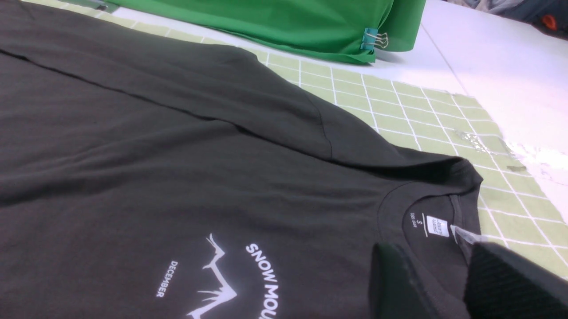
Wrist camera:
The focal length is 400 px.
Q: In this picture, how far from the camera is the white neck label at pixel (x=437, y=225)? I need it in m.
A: ~0.368 metres.
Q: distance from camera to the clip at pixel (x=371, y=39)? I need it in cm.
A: ~64.4 centimetres.
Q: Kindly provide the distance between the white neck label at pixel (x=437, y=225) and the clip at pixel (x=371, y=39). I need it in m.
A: ~0.377 metres.
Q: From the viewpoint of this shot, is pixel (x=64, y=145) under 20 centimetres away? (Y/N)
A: N.
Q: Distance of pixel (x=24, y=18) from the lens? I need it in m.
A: ~0.502 metres.
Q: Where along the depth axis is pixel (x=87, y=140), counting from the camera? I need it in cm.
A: ~34.5 centimetres.
